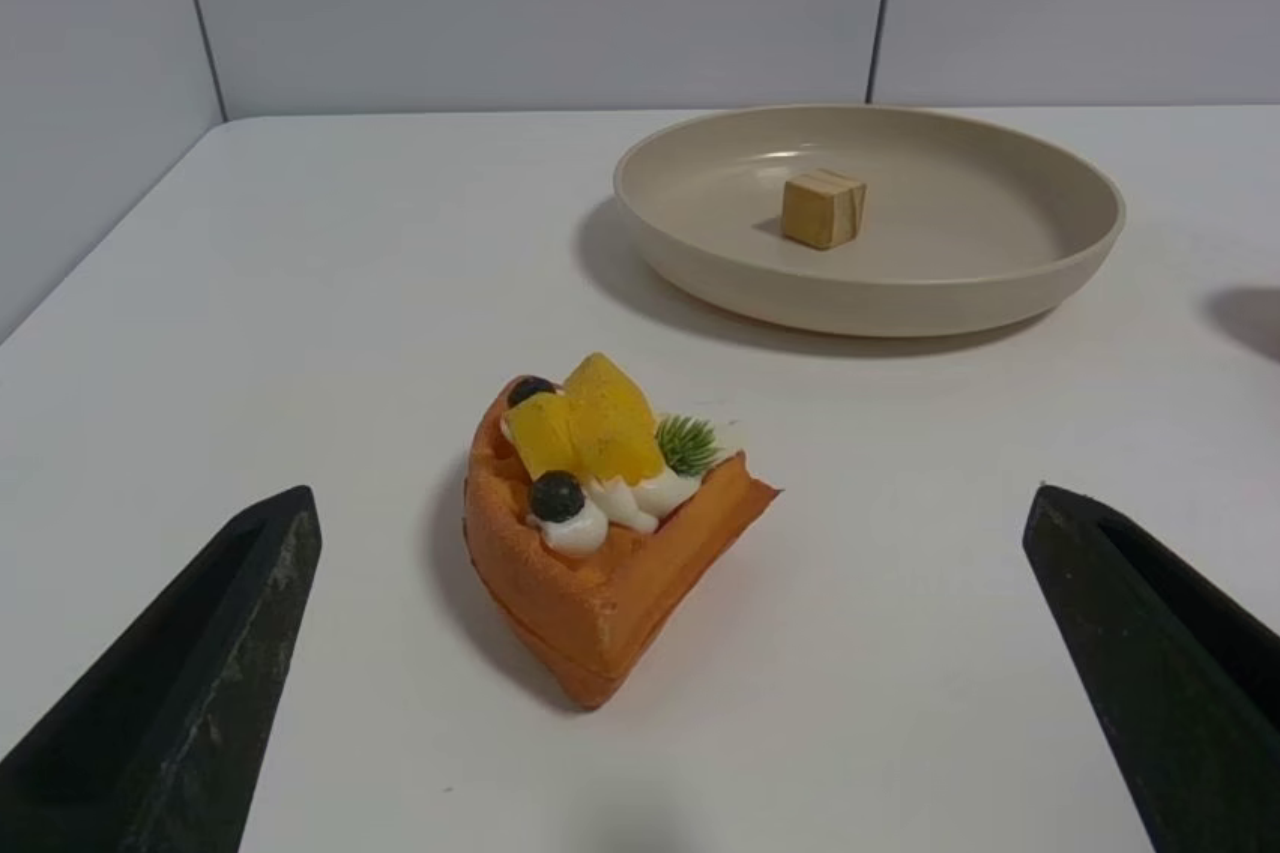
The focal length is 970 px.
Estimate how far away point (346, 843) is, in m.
0.208
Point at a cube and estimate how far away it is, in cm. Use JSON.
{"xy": [824, 209], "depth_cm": 41.9}
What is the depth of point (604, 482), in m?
0.229
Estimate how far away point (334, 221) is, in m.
0.473
